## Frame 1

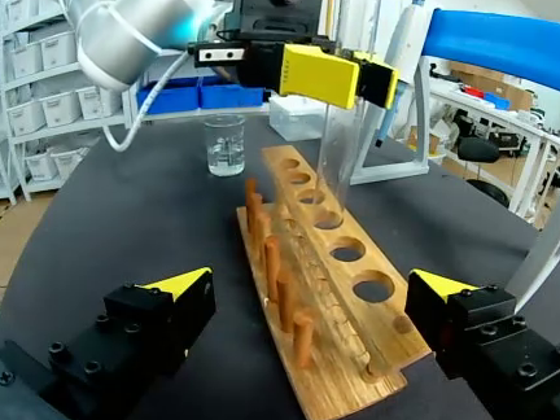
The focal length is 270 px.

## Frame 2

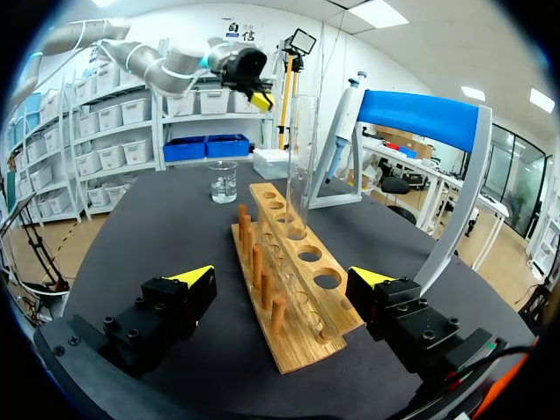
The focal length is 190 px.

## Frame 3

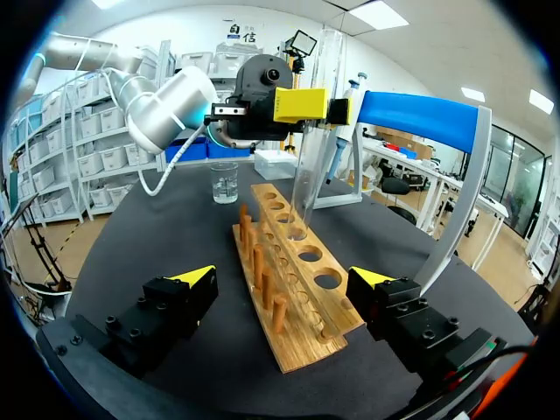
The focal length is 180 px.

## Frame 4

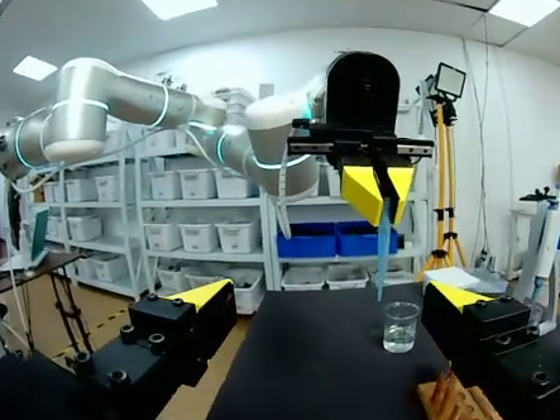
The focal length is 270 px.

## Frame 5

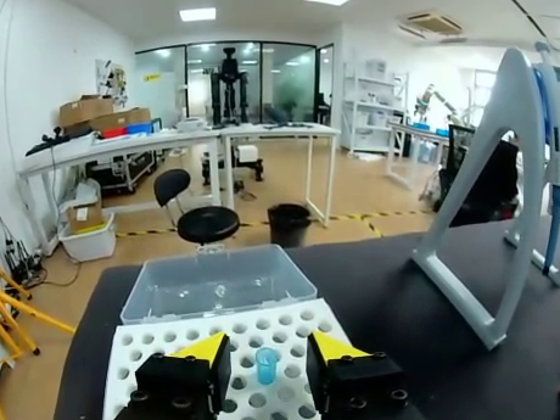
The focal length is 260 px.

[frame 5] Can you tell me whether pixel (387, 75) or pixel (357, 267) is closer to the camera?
Pixel (357, 267).

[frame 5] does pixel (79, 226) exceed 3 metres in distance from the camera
No.

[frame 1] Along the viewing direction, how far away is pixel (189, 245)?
Roughly 0.281 metres.

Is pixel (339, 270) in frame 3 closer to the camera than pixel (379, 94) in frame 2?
Yes.

